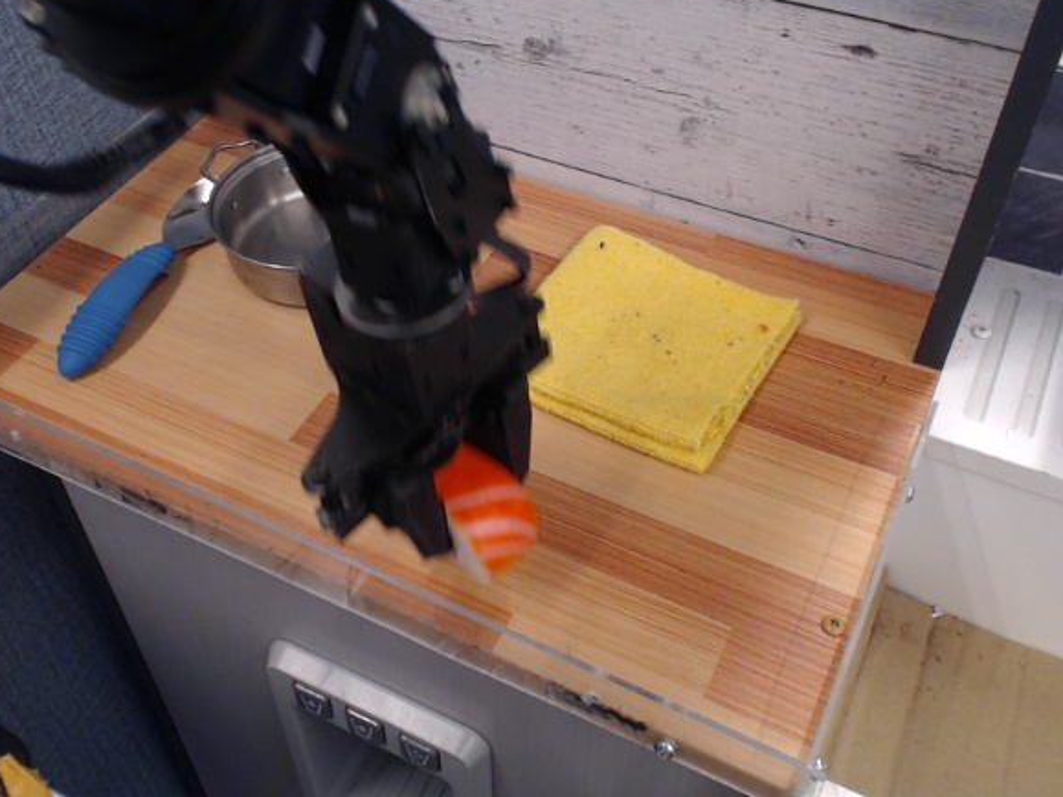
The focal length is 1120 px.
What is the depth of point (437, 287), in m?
0.313
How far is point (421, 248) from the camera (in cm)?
29.8
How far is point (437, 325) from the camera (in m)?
0.313
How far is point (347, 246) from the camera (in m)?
0.306
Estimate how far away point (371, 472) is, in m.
0.349
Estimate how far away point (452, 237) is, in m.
0.295
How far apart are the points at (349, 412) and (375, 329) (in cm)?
4.8
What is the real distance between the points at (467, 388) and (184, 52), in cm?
17.4
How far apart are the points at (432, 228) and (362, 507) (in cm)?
9.9
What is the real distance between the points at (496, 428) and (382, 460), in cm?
5.3
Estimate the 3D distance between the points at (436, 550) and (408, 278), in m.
0.116
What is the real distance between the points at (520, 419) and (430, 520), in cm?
4.6
